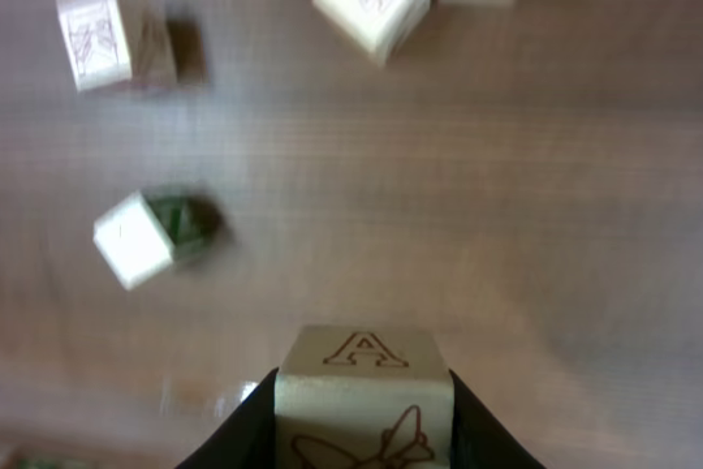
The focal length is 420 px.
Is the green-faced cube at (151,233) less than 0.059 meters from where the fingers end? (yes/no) no
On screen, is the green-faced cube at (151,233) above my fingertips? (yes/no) yes
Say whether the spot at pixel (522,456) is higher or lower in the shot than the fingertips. lower
